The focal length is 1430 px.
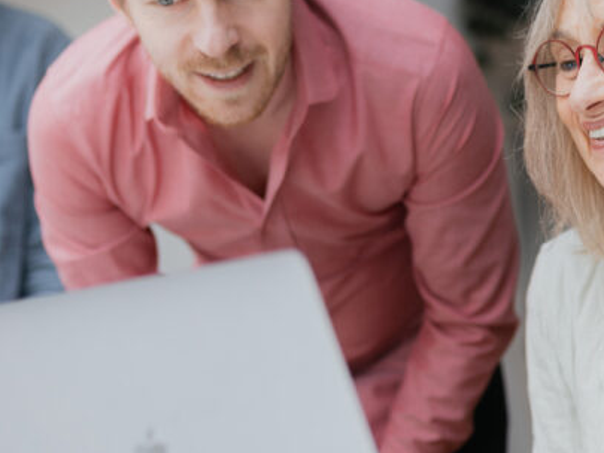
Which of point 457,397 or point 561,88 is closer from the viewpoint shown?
point 561,88

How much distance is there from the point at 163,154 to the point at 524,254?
4.02m

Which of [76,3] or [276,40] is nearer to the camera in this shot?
[276,40]

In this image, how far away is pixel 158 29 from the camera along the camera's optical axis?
170 centimetres

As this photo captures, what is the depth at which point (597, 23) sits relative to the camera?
157 centimetres

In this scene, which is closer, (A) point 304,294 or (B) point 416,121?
(A) point 304,294

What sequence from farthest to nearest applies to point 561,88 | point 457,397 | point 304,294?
1. point 457,397
2. point 561,88
3. point 304,294

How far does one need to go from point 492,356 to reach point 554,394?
0.82 ft

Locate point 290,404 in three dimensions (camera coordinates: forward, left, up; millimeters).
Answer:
(920, 7, -114)

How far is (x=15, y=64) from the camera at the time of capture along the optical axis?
2594 millimetres

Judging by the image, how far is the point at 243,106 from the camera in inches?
68.9

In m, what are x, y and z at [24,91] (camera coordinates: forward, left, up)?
(2.57, 0.49, 0.24)

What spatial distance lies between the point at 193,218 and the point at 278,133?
0.55 feet

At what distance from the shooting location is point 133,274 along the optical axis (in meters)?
2.00

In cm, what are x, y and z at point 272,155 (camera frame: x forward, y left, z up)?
(188, 4, 9)

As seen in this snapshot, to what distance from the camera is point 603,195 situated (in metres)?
1.66

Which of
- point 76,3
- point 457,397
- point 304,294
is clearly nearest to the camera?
point 304,294

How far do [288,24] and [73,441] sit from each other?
792mm

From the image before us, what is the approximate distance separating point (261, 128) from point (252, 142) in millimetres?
27

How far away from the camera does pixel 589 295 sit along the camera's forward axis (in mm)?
1675

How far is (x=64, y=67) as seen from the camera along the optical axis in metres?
1.97

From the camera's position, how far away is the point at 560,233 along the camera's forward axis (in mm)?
1788

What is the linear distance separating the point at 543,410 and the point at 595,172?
32cm
